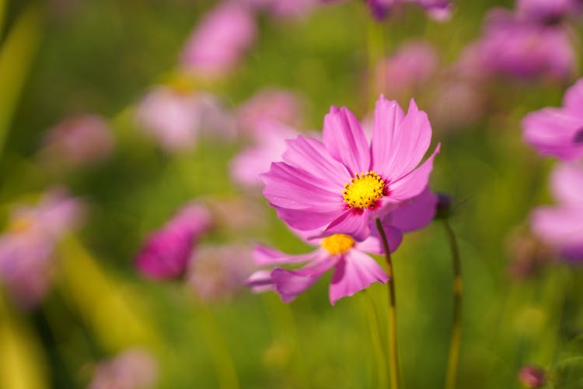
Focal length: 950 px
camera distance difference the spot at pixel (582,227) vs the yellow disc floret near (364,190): 11.4 centimetres
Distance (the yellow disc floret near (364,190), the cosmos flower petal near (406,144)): 2.6 centimetres
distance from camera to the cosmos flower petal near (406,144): 35.1 centimetres
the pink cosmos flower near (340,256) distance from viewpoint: 39.3 centimetres
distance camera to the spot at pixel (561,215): 48.8 centimetres
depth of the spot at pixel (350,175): 37.8 centimetres
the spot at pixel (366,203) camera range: 36.1 centimetres
